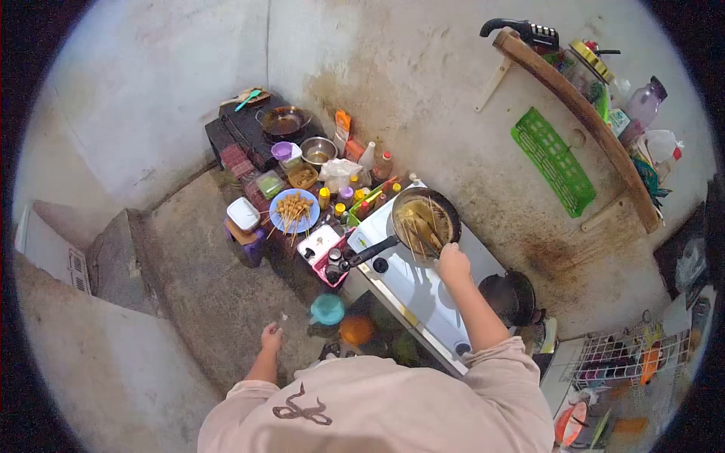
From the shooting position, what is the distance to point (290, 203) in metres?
1.011

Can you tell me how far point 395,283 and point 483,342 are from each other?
39.0 centimetres

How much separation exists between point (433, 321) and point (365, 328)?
0.649 metres

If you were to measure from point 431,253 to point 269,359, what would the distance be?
588mm

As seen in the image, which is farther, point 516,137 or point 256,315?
point 256,315

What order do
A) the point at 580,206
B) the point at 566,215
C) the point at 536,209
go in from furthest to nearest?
the point at 536,209
the point at 566,215
the point at 580,206

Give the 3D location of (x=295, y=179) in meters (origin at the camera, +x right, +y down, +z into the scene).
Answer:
(-0.354, -0.264, 1.087)

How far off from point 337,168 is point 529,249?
890 millimetres

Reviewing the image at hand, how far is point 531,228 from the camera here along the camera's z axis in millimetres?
693

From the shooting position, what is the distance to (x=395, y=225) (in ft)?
2.490

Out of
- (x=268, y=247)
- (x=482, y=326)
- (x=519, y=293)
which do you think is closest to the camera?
(x=482, y=326)

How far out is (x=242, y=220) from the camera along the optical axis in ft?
3.674

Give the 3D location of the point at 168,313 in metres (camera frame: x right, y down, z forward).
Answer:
(-1.266, 0.517, 0.995)

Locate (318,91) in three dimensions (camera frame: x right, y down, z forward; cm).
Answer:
(-27.1, -77.8, 108.9)

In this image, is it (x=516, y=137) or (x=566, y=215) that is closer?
(x=516, y=137)

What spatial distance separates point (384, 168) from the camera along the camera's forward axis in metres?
1.059

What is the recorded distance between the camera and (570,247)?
22.89 inches

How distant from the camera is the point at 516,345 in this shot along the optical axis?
335 mm

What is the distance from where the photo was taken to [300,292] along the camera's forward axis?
4.510 feet

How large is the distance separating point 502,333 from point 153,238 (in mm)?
2130

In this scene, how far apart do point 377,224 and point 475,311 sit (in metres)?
0.454

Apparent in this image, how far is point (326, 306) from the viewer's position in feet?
3.613

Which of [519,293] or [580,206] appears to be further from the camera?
[519,293]
